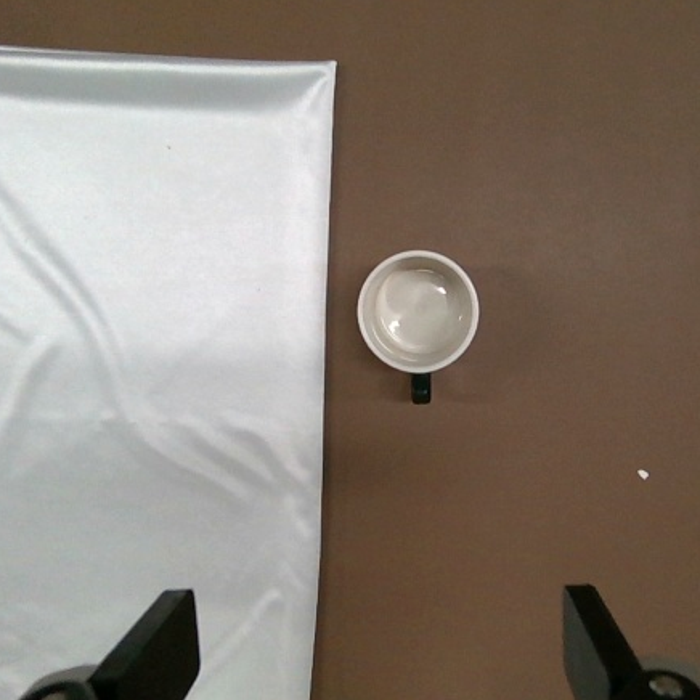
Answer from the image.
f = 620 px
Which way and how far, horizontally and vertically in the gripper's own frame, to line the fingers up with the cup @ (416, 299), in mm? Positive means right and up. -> (9, 77)
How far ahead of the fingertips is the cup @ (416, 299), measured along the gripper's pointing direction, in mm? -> 414
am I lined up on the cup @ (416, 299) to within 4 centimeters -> No
